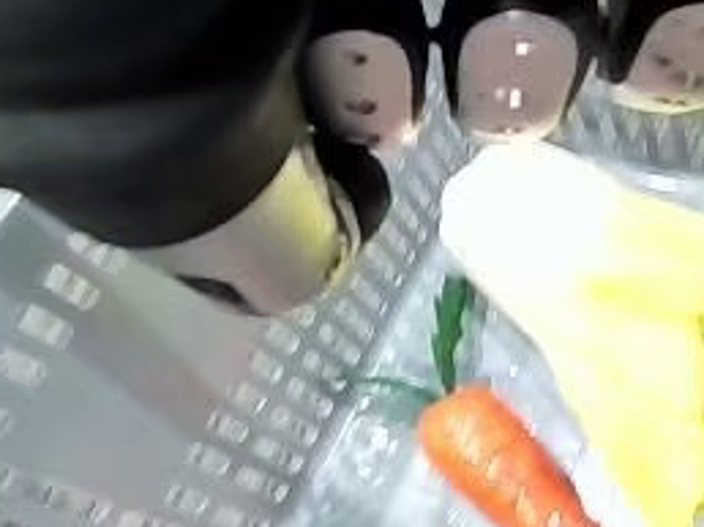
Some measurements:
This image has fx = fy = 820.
> Distance, the surface at (369, 121) to the surface at (517, 462)? Reply in plain English.
The surface at (369, 121) and the surface at (517, 462) sit about 24.2 cm from each other.
> Find the depth of the surface at (517, 462). Reply in plain English.
The z-distance from the camera to the surface at (517, 462) is 31.2 cm.
> What is the distance between the camera and the surface at (478, 195)? Reply in plain English.
In camera coordinates, the surface at (478, 195) has a depth of 30.7 cm.
